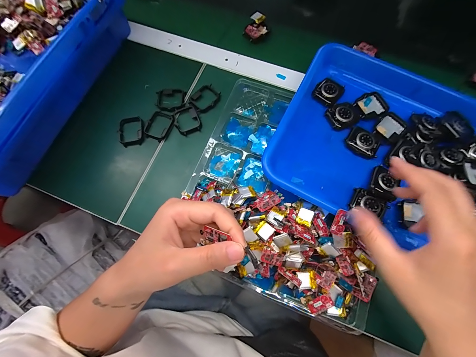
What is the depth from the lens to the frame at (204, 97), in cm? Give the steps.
Edge pixels: (215, 89), (197, 110)
Physical span parallel to the image plane ≈ 4.4 cm
Span in the image = √((215 - 197)² + (110 - 89)²) = 28 px
Focal length ≈ 220 px
Depth = focal length × physical span / span in the image = 220 × 4.4 / 28 = 34.6 cm
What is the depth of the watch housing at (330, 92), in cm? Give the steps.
Edge pixels: (316, 84), (339, 99)
Physical span parallel to the image plane ≈ 3.9 cm
Span in the image = √((339 - 316)² + (99 - 84)²) = 27 px
Depth = focal length × physical span / span in the image = 220 × 3.9 / 27 = 31.8 cm
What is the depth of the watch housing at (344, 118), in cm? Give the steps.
Edge pixels: (330, 123), (356, 107)
Physical span parallel to the image plane ≈ 4.4 cm
Span in the image = √((356 - 330)² + (123 - 107)²) = 31 px
Depth = focal length × physical span / span in the image = 220 × 4.4 / 31 = 31.2 cm
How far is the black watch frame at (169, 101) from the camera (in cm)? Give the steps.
Edge pixels: (156, 100), (184, 100)
Physical span parallel to the image plane ≈ 4.4 cm
Span in the image = 184 - 156 = 28 px
Depth = focal length × physical span / span in the image = 220 × 4.4 / 28 = 34.6 cm
